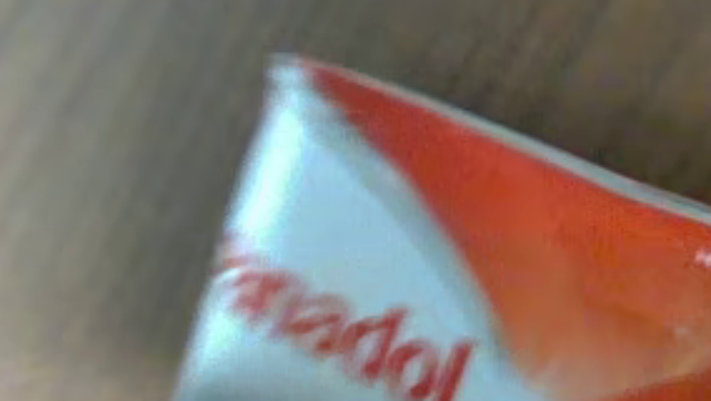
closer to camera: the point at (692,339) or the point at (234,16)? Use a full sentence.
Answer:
The point at (692,339) and the point at (234,16) differ in depth, and the closer of them is the point at (692,339).
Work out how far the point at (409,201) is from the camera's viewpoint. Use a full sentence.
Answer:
The estimated depth of the point at (409,201) from the camera is 9.2 cm.
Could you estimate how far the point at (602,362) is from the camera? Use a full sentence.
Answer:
The distance between the lens and the point at (602,362) is 8.2 cm.
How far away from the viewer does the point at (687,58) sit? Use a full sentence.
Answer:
The point at (687,58) is at a depth of 11.0 cm.
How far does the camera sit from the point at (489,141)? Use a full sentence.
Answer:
The picture puts the point at (489,141) at a depth of 9.2 cm.
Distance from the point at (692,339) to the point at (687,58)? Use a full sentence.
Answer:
Measured in 3D, the distance from the point at (687,58) to the point at (692,339) is 4.7 cm.
